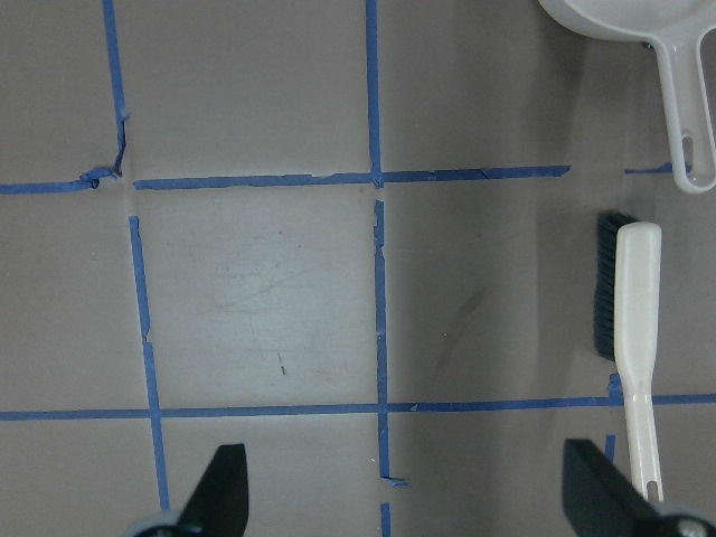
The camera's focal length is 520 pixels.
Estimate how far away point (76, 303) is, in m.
0.525
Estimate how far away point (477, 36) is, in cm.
47.4
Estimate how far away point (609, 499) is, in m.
0.118
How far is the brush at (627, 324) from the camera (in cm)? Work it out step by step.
Actual size ~ 22.3 cm
Edge pixels: (627, 215), (629, 450)
Size in the image = sqrt((629 - 627)**2 + (450 - 215)**2) = 235 px
Distance from the camera = focal length * actual size / size in the image = 520 * 22.3 / 235 = 49.3 cm
